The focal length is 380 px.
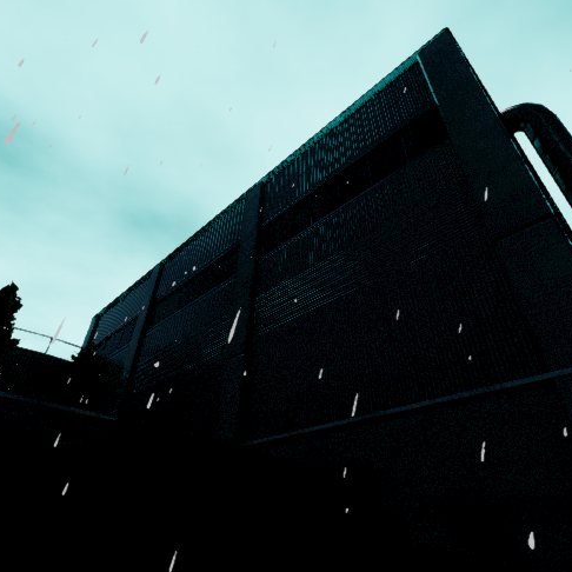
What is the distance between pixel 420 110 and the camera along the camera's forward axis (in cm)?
1006

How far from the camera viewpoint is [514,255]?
21.0 ft

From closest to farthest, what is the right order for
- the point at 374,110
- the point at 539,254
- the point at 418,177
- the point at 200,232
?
the point at 539,254 → the point at 418,177 → the point at 374,110 → the point at 200,232

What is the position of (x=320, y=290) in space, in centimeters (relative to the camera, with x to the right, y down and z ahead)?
(92, 10, 1002)

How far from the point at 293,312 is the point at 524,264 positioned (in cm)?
576

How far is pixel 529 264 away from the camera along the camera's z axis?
617 centimetres

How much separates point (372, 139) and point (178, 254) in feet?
38.7

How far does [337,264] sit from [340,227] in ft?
3.93

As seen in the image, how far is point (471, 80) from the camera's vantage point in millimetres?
8811

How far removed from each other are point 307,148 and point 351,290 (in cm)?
704

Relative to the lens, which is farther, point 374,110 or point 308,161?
point 308,161

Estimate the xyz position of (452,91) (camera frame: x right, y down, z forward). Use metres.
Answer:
(4.18, -4.89, 9.14)

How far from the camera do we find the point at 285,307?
10819 millimetres

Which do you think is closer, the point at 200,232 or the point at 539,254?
the point at 539,254

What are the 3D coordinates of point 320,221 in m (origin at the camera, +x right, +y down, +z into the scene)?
(1.05, -1.95, 11.31)

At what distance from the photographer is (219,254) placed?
51.1ft

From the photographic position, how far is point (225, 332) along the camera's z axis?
12650 mm

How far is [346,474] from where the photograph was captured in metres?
7.33

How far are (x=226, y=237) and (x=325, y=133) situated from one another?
5.82 meters

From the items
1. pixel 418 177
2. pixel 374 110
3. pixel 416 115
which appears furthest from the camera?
pixel 374 110

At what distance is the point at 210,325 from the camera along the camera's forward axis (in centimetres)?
1361

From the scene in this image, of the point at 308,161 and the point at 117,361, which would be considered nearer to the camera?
the point at 308,161

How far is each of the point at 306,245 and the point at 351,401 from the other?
16.5 ft
